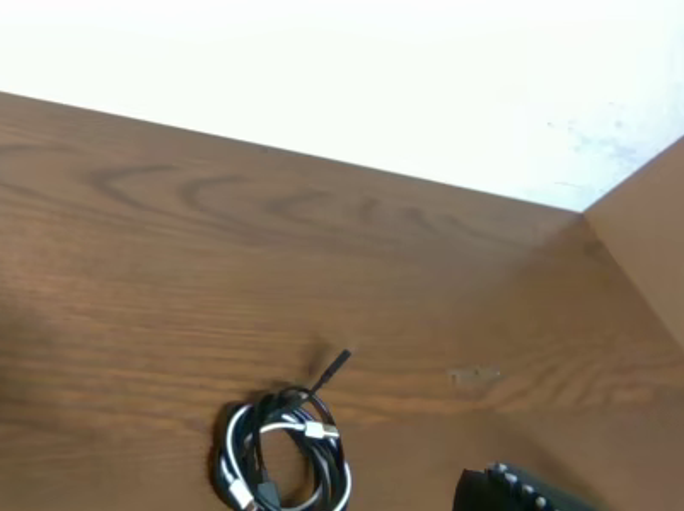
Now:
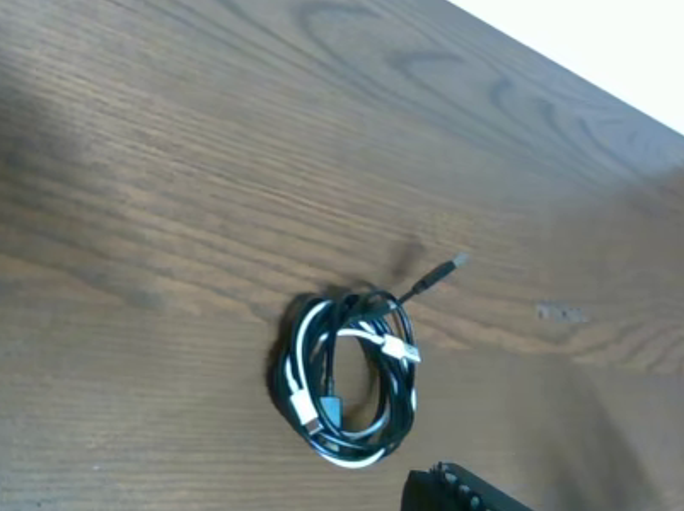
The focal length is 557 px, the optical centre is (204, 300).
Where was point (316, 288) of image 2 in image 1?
[239, 396]
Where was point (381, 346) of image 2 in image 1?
[303, 431]
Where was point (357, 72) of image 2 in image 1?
[241, 224]
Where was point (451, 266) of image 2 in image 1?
[347, 355]
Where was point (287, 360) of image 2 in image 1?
[221, 459]
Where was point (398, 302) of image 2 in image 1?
[310, 392]
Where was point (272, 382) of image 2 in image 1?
[214, 481]
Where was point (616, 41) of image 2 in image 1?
[451, 153]
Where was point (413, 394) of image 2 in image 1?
[346, 466]
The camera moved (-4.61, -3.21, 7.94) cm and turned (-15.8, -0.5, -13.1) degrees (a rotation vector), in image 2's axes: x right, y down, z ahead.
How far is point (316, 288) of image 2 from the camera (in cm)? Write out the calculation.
In image 1: (239, 396)
Lens distortion: small
Corrected for the turn = (239, 396) rotated by (15.8, 0.5, 13.1) degrees = (238, 249)
Disparity in x = 238 - 316 = -78 px
Pixels from centre = 238 - 204 = 34 px
Depth = (focal length × move right - pixels from centre × move ahead) / disparity = (557 × (-4.61) - 34 × 7.94) / (-78) = (-2567.77 - 269.96) / (-78) = -2837.73 / (-78) = 36.4 cm
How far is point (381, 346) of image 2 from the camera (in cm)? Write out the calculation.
In image 1: (303, 431)
Lens distortion: small
Corrected for the turn = (303, 431) rotated by (15.8, 0.5, 13.1) degrees = (291, 295)
Disparity in x = 291 - 381 = -90 px
Pixels from centre = 291 - 204 = 87 px
Depth = (focal length × move right - pixels from centre × move ahead) / disparity = (557 × (-4.61) - 87 × 7.94) / (-90) = (-2567.77 - 690.78) / (-90) = -3258.55 / (-90) = 36.2 cm
